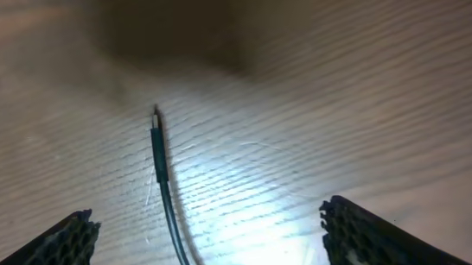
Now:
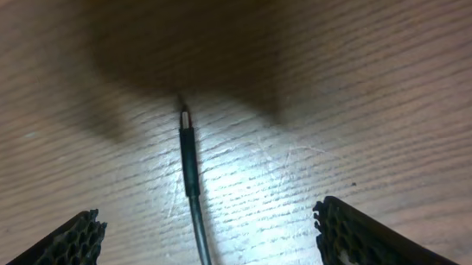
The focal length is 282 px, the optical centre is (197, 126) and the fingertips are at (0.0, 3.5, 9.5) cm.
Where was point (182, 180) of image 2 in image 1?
[156, 173]
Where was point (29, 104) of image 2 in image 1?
[32, 112]
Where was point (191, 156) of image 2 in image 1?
[161, 151]
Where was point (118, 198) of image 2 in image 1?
[104, 189]
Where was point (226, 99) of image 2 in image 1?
[188, 105]
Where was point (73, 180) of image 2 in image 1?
[67, 176]
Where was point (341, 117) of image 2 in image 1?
[277, 118]
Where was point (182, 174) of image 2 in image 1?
[156, 168]
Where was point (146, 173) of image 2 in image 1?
[126, 168]
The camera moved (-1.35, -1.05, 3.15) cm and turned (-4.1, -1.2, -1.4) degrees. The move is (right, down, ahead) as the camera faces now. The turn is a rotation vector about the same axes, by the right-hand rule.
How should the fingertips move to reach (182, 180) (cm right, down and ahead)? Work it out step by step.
Match in image 1: (156, 173)
Lens distortion: small
With the camera's turn undone = (156, 173) rotated by (4.1, 1.2, 1.4) degrees = (161, 151)
Disparity in y = 151 - 180 = -29 px
Pixels from centre = 151 - 126 = 25 px
Depth = (focal length * move down - pixels from centre * move ahead) / disparity = (282 * (-1.05) - 25 * 3.15) / (-29) = (-296.1 - 78.75) / (-29) = -374.85 / (-29) = 12.9 cm
Right of the camera = (x - centre x) * depth / focal length = (182 - 197) * 12.9 / 282 = -0.7 cm
Down from the camera = (y - centre y) * depth / focal length = (180 - 126) * 12.9 / 282 = 2.5 cm
Offset = (right, down, depth) - fingertips = (-0.7, 2.5, 12.9) - (0.0, 3.5, 9.5) = (-0.7, -1.0, 3.4) cm
Would closing now pinch that exact spot? no
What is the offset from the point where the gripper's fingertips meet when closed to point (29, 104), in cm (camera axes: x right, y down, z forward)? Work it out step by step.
Match in image 1: (32, 112)
Lens distortion: small, but the parallax is too slight for a reliable depth
Estimated depth: about 12.1 cm
Right of the camera = (x - centre x) * depth / focal length = (29 - 197) * 12.1 / 282 = -7.2 cm
Down from the camera = (y - centre y) * depth / focal length = (104 - 126) * 12.1 / 282 = -0.9 cm
Offset = (right, down, depth) - fingertips = (-7.2, -0.9, 12.1) - (0.0, 3.5, 9.5) = (-7.2, -4.4, 2.6) cm
Would closing now pinch that exact spot? no
